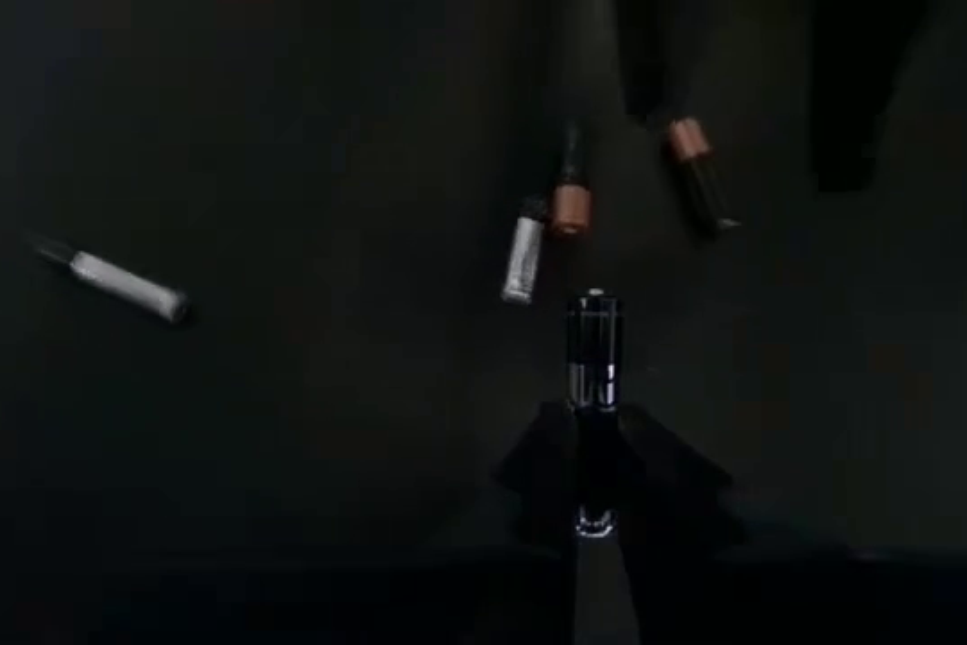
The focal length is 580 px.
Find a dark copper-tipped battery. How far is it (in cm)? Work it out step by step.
Pixel: (688, 144)
Edge pixels: (678, 121), (718, 232)
Size in the image = √((718 − 678)² + (232 − 121)²) = 118 px
True size ≈ 5.1 cm
Distance = focal length × true size ÷ size in the image = 580 × 5.1 ÷ 118 = 25.1 cm
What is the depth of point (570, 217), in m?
0.220
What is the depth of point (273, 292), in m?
0.197
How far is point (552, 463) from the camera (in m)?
0.079
